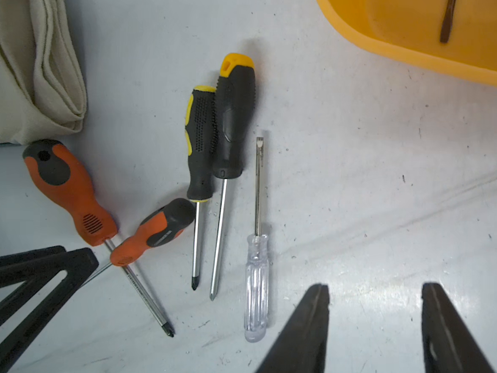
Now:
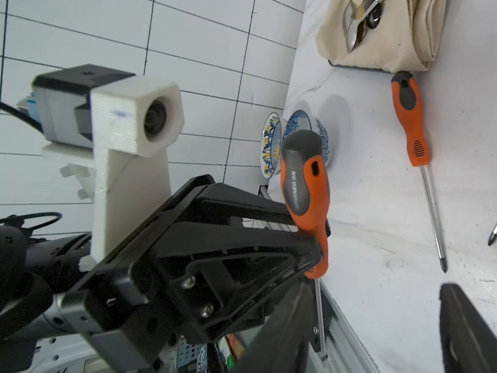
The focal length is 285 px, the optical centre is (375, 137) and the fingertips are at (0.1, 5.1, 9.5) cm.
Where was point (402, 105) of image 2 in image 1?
[47, 182]
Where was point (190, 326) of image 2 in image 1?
out of view
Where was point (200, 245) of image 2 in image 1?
out of view
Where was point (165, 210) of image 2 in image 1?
out of view
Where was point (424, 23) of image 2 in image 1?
[43, 79]
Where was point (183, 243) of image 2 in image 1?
out of view
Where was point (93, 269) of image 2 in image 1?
out of view
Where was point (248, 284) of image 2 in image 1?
out of view
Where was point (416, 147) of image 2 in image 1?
[88, 223]
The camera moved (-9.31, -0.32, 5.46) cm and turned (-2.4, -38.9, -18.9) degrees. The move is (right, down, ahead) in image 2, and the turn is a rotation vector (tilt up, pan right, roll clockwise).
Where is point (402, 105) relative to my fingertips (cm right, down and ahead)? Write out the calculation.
Same point in image 1: (47, 182)
Lens distortion: small
Corrected for the turn = (47, 182) rotated by (2.4, 38.9, 18.9) degrees = (326, 110)
Disparity in x = 326 - 402 = -76 px
Pixels from centre = 326 - 375 = -49 px
Depth = (focal length × move right - pixels from centre × move ahead) / disparity = (285 × (-9.31) - (-49) × 5.46) / (-76) = (-2653.35 - (-267.54)) / (-76) = -2385.81 / (-76) = 31.4 cm
Right of the camera ≈ 3.0 cm
Down from the camera ≈ -3.2 cm
Offset = (right, down, depth) - fingertips = (3.0, -3.2, 31.4) - (0.1, 5.1, 9.5) = (2.9, -8.3, 21.9) cm
Between the fingers? no
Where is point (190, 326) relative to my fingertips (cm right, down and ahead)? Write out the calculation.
Same point in image 1: out of view, so can't triangulate
Estimated depth ≈ 14.4 cm
Right of the camera ≈ -9.4 cm
Down from the camera ≈ 8.9 cm
Offset = (right, down, depth) - fingertips = (-9.4, 8.9, 14.4) - (0.1, 5.1, 9.5) = (-9.5, 3.8, 4.9) cm
Between the fingers? no
